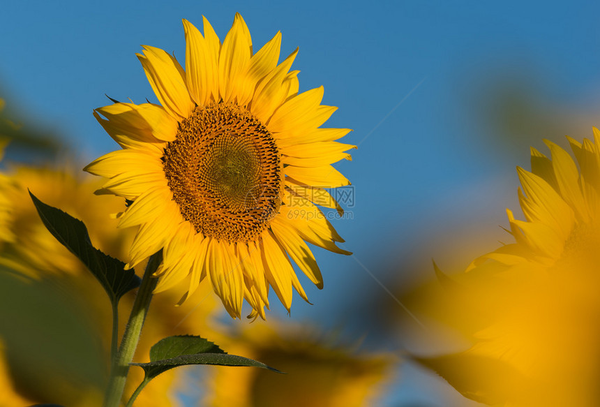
Is the separation between the flower disc at (224,173) and the camera under 10 in? (yes/no)
no
The sunflower at (225,169): less than 8.3 in from camera? (yes/no)
no
distance camera the yellow petal at (234,61)
Answer in a sentence.
The yellow petal at (234,61) is at a depth of 20.2 in.
From where this photo was taken, how far away is the surface at (29,221)? Answer in a sentence.
Along the camera's viewing axis, the surface at (29,221) is 23.7 in out.
i need the depth for the surface at (303,118)
Answer in a sentence.
The distance from the camera to the surface at (303,118) comes out to 21.3 in.
How far is the yellow petal at (234,61) located from the flower disc at (224,173)? Answer in a sentence.
The real-world distance between the yellow petal at (234,61) and the flower disc at (224,173) is approximately 3.0 in.
Give me the depth of the surface at (242,258). Answer in a sentence.
From the viewpoint of this photo, the surface at (242,258) is 20.5 in away.
